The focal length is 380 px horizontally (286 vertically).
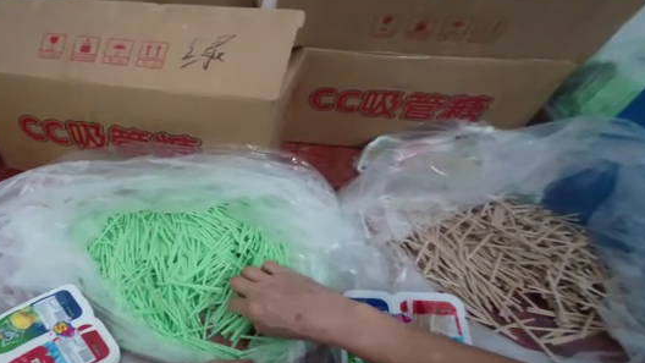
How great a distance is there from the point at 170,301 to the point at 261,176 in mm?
223

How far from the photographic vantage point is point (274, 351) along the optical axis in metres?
0.407

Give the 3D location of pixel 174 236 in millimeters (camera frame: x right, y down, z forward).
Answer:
(-191, 98, 478)

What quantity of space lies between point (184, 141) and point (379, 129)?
45.1cm

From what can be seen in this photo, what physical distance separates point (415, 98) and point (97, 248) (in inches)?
24.80

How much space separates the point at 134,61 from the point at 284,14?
192 mm

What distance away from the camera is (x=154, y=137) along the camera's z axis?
0.495 metres

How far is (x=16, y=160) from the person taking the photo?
1.842 feet

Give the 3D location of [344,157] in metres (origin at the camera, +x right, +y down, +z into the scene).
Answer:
(0.039, -0.064, 0.838)

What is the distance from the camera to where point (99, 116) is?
47.3 cm

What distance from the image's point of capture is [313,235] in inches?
16.82

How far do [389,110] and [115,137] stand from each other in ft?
1.672

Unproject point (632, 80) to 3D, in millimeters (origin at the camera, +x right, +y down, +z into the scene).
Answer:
(430, -196, 736)

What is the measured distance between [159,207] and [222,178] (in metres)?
0.095

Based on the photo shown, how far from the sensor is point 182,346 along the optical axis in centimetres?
38.0

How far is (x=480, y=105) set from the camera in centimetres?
81.1

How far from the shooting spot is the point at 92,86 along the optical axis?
438 mm

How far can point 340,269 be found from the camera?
44.0cm
